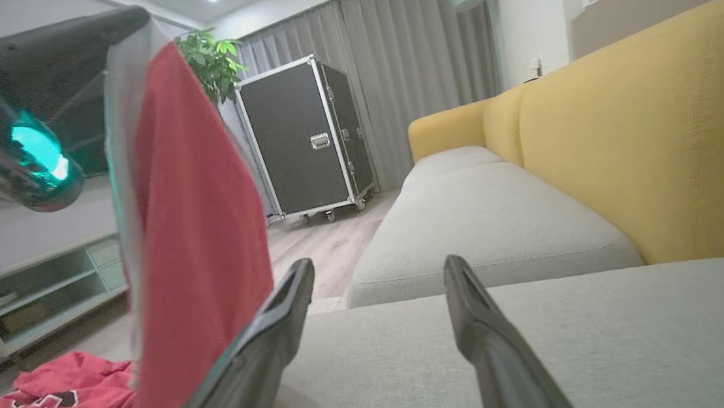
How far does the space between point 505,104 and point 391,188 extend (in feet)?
6.928

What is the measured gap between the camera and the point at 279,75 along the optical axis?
265.5cm

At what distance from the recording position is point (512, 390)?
5.8 cm

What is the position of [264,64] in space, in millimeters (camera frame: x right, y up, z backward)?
(-1092, 1558, -3859)

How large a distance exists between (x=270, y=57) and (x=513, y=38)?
2551mm

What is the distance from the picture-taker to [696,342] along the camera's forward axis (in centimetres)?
23.6

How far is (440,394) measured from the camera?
0.836ft

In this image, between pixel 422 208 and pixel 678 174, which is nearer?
pixel 678 174

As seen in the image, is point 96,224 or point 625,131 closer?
point 625,131

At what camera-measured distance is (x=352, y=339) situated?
0.380 meters

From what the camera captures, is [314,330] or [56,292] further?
[56,292]

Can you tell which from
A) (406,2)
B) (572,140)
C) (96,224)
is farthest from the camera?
(406,2)

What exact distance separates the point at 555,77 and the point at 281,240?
7.441 feet

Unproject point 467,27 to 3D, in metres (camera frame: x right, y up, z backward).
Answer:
(1.037, 1.723, -3.313)

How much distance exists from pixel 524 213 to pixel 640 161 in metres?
0.230

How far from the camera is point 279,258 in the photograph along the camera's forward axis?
2.203 m

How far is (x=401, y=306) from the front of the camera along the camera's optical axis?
442 millimetres

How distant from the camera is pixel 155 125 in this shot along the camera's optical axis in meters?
0.187

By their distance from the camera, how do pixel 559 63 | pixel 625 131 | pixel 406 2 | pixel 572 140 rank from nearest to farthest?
1. pixel 625 131
2. pixel 572 140
3. pixel 559 63
4. pixel 406 2

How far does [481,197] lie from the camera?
935 mm

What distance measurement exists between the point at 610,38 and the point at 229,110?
339.2cm

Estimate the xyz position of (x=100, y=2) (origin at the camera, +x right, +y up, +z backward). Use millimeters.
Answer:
(-2070, 1592, -2703)

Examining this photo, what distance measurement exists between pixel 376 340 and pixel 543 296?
0.690ft
